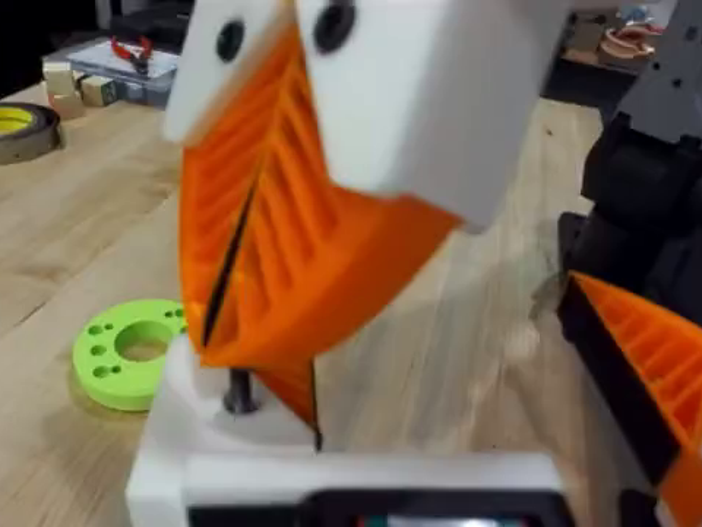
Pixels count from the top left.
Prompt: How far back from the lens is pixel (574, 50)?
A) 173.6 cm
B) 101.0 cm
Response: A) 173.6 cm

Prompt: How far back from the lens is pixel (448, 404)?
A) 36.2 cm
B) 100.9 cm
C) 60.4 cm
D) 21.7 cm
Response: A) 36.2 cm

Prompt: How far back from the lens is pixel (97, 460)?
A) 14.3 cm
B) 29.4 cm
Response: B) 29.4 cm

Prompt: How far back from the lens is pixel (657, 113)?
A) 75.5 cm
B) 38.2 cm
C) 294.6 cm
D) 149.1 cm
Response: B) 38.2 cm

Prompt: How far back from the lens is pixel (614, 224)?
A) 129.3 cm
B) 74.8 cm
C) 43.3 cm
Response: C) 43.3 cm

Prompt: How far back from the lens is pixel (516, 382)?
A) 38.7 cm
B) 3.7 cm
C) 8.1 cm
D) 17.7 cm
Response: A) 38.7 cm

